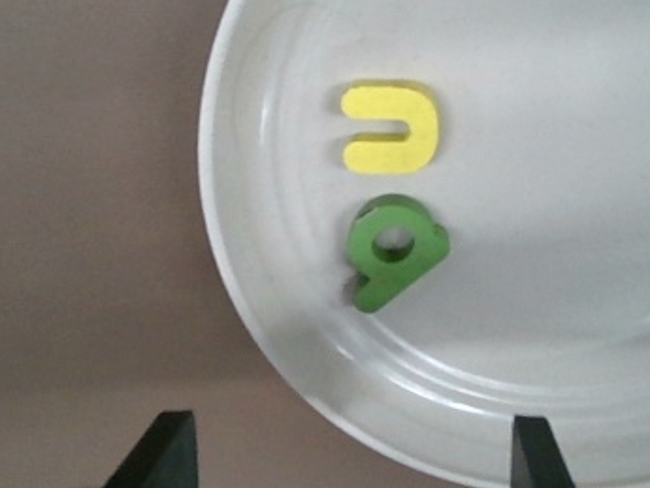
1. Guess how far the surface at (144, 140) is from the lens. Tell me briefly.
The depth is 20.0 centimetres.
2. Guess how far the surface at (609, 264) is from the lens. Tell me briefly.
Approximately 20.1 centimetres.
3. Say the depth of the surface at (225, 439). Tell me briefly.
I'd estimate 24.8 centimetres.
